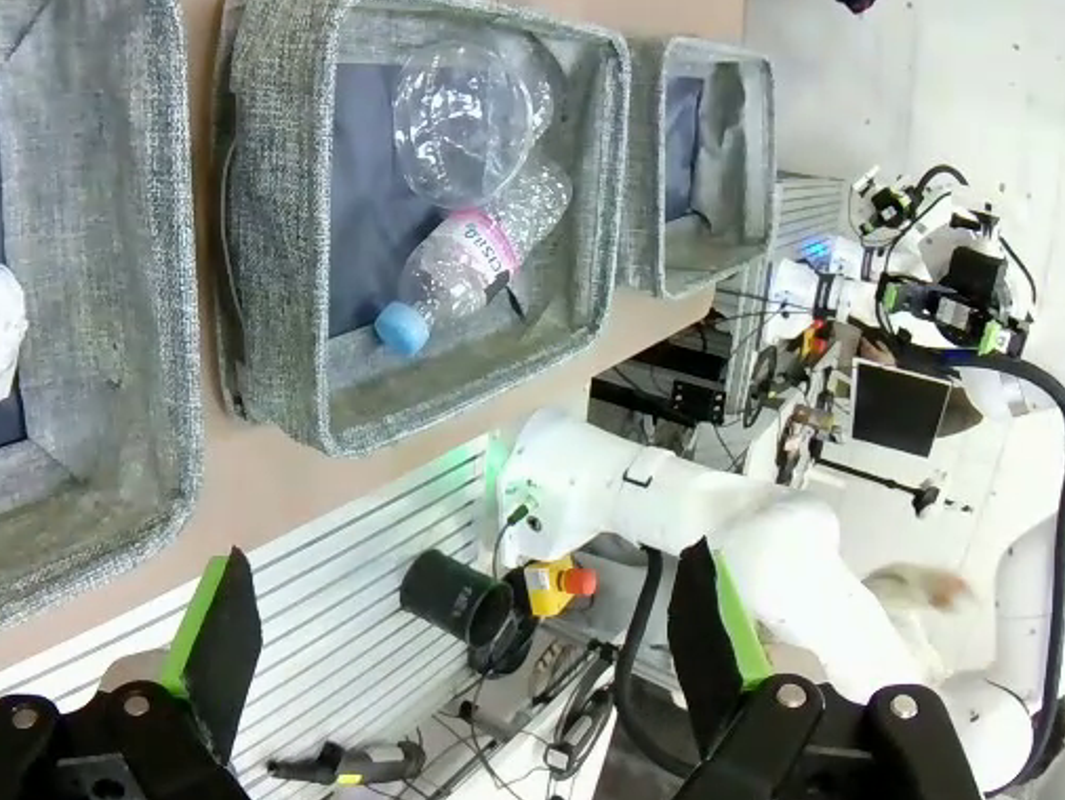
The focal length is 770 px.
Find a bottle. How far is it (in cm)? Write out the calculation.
Location: (478, 247)
Edges: (440, 224), (501, 285)
Span in the image = sqrt((501 - 440)^2 + (285 - 224)^2) = 86 px
True span: about 5.3 cm
Depth = focal length * true span / span in the image = 770 * 5.3 / 86 = 47.5 cm
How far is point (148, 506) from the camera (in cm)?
29.5
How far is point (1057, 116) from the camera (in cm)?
222.1
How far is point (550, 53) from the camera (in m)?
0.494
